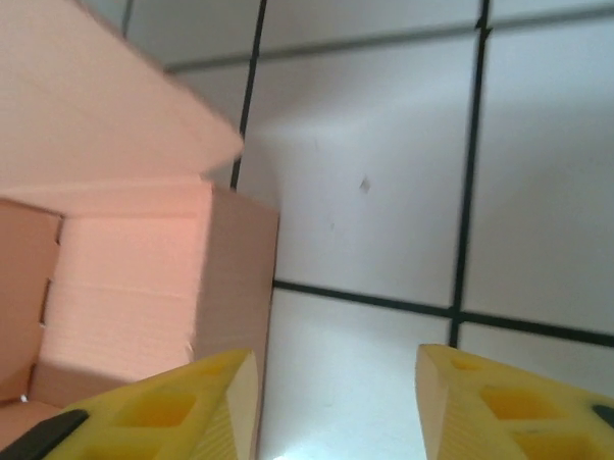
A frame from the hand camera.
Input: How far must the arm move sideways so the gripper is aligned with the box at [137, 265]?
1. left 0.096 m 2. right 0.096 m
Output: 1. left 0.096 m
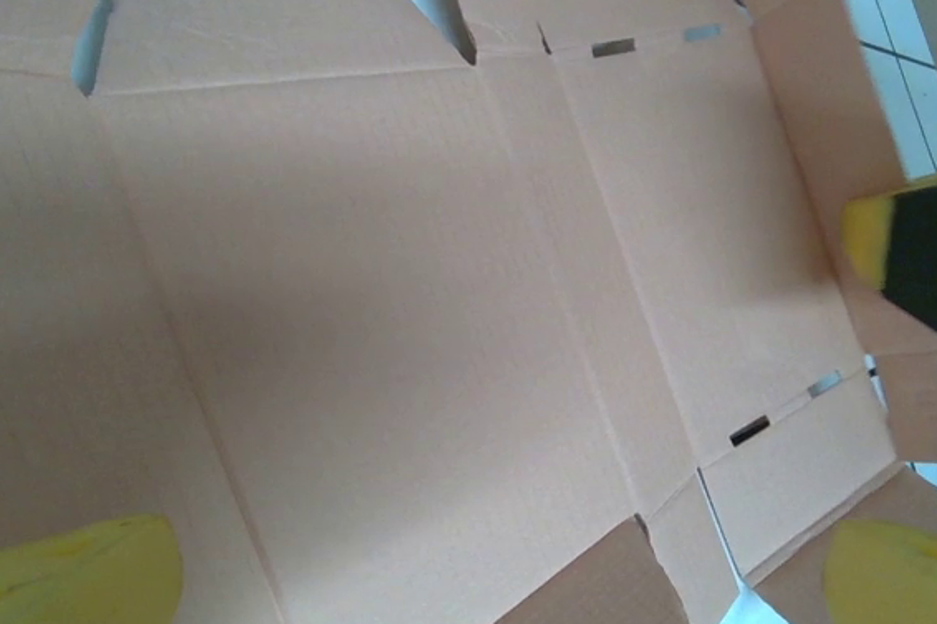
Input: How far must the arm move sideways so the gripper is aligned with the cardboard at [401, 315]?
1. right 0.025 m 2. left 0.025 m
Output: 2. left 0.025 m
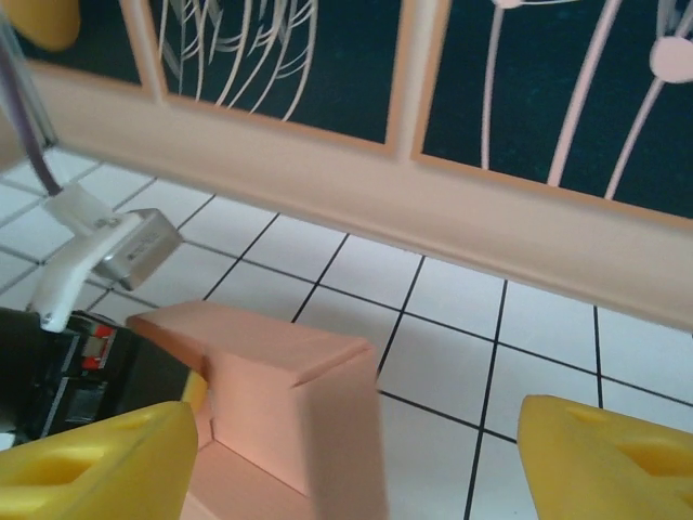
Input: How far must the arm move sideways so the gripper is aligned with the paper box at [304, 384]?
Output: left 0.017 m
